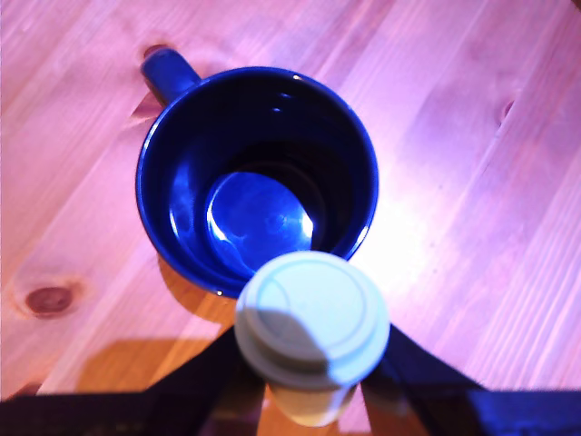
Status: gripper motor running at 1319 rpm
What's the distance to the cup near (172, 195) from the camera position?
16.0 cm from the camera.

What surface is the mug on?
It is on a wooden surface with visible grain and knots.

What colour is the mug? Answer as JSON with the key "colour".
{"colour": "blue"}

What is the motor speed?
1319 rpm

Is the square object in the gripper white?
It's whitish, but round, not square.

